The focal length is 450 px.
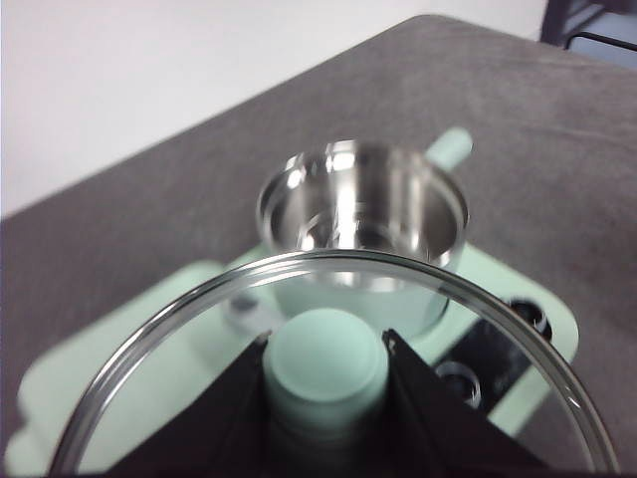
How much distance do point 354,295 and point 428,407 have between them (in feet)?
0.729

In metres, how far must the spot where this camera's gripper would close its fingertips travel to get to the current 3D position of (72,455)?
0.083

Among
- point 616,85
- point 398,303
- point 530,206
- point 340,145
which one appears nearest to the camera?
point 398,303

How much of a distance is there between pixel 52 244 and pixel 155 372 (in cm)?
30.2

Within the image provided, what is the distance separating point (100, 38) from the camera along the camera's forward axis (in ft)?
1.759

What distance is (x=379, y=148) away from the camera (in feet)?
1.242

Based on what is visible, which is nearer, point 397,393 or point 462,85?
point 397,393

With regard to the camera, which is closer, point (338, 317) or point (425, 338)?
point (338, 317)

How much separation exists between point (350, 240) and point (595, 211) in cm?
30.7

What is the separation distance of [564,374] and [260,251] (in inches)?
13.10

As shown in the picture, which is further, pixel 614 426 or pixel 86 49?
pixel 86 49

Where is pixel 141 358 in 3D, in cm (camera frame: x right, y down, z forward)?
(-6.2, 4.0, 15.3)

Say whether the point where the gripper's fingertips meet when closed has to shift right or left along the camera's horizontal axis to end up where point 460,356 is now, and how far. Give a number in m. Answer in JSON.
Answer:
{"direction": "right", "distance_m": 0.098}

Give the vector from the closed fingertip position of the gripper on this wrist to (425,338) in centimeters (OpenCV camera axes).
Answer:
(7.6, 4.6, 22.5)

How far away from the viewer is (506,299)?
1.171 ft

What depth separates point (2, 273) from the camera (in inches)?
19.30

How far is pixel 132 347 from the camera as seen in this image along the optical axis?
0.494 feet

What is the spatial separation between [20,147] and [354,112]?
44.0cm

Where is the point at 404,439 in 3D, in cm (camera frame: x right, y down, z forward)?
(1.7, 4.2, 9.5)

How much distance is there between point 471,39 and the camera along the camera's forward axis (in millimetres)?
842

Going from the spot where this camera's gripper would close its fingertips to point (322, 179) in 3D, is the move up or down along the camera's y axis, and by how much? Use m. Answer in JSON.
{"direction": "up", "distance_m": 0.080}

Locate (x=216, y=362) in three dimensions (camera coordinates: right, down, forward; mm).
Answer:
(-74, 84, 307)

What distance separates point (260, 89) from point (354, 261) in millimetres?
640

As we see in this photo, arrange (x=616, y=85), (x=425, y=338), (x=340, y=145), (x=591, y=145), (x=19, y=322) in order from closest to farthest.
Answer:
(x=425, y=338) → (x=340, y=145) → (x=19, y=322) → (x=591, y=145) → (x=616, y=85)

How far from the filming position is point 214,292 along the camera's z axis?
163 mm

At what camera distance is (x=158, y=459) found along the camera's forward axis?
7.0 cm

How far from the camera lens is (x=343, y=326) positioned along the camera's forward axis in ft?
0.338
